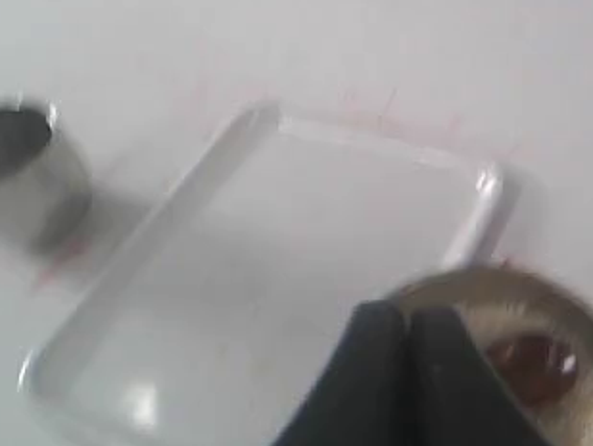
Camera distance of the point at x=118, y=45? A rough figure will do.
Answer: That's 30 in.
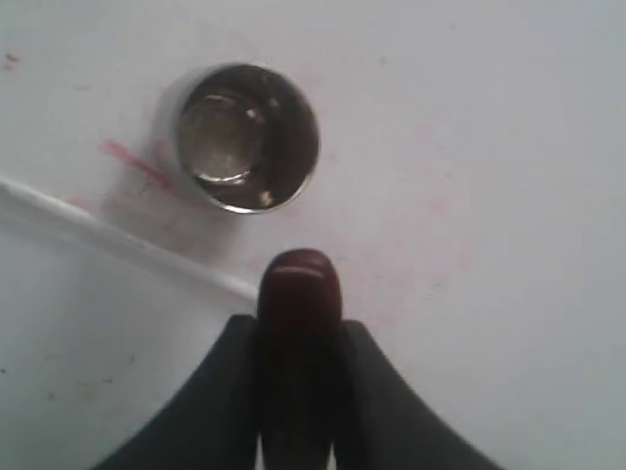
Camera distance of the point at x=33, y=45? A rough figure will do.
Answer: That's 11 in.
